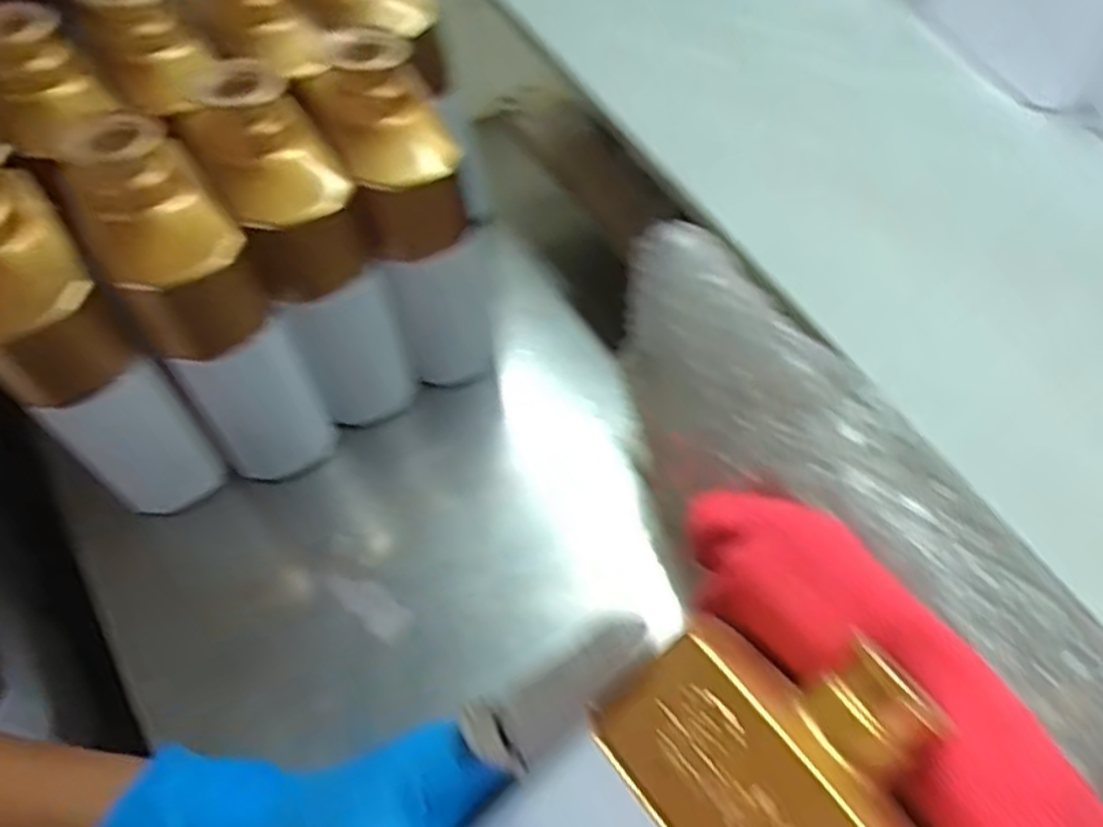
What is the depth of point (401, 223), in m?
0.42
